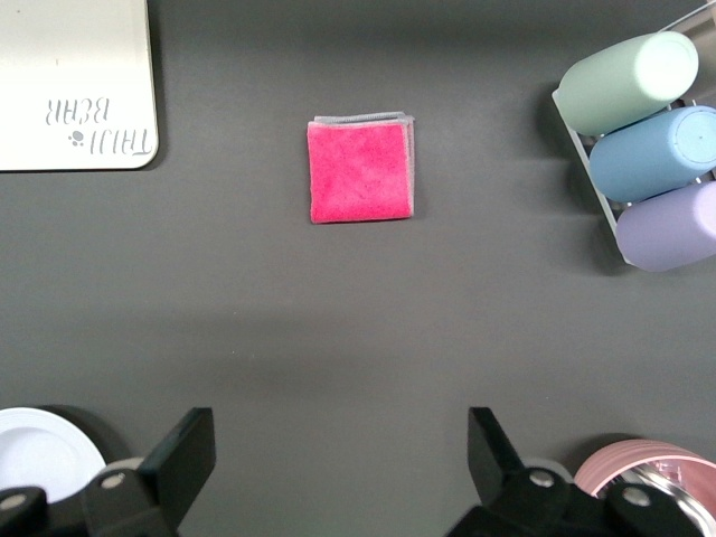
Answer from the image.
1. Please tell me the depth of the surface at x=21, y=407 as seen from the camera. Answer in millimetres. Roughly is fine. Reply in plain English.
Looking through the camera, the surface at x=21, y=407 is about 561 millimeters away.
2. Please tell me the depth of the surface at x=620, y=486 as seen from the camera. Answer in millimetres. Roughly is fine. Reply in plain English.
Looking through the camera, the surface at x=620, y=486 is about 101 millimeters away.
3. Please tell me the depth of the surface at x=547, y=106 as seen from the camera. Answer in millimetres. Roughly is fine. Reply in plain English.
Looking through the camera, the surface at x=547, y=106 is about 498 millimeters away.
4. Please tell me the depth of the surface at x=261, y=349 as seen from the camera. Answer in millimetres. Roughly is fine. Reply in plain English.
Looking through the camera, the surface at x=261, y=349 is about 565 millimeters away.
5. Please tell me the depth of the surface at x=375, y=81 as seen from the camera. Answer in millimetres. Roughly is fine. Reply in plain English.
Looking through the camera, the surface at x=375, y=81 is about 505 millimeters away.
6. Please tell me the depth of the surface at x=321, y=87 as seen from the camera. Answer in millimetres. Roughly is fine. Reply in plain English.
Looking through the camera, the surface at x=321, y=87 is about 509 millimeters away.
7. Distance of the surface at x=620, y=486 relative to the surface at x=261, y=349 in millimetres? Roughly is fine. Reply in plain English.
In the real scene, the surface at x=261, y=349 and the surface at x=620, y=486 are separated by 505 millimeters, point to point.
